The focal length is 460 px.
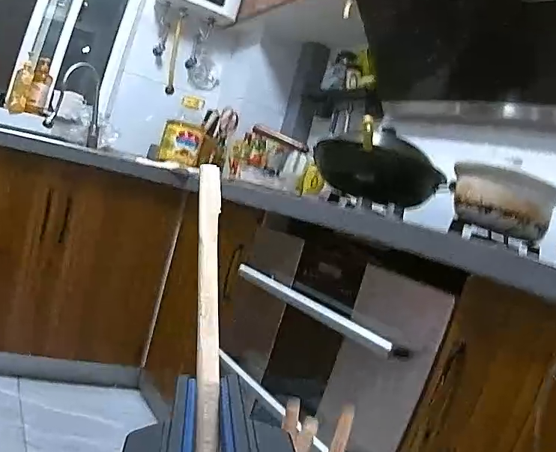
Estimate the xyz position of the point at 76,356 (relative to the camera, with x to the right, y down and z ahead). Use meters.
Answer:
(-0.668, 0.430, 1.387)

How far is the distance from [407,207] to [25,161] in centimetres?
108.7

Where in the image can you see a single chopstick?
(207, 358)

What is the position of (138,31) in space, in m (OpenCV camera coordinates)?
(-0.579, -0.875, 1.842)

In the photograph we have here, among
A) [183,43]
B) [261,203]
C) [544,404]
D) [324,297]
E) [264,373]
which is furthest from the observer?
[183,43]

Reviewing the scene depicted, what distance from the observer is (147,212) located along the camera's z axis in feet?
4.750

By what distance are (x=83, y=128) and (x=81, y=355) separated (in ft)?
2.928

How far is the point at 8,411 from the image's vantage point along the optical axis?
3.573 ft

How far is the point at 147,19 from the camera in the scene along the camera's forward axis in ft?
6.059

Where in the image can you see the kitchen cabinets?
(0, 246)

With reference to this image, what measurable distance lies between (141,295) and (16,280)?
1.392 ft

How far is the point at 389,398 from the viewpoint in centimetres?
68.0

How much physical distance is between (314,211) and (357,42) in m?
1.140

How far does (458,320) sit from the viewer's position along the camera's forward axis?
61.7 centimetres

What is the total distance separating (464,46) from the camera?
1168mm

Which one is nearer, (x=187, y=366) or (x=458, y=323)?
(x=458, y=323)

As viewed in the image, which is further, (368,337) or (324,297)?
(324,297)

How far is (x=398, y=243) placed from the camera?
71.3 centimetres

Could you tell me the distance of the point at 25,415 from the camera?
1.105 m
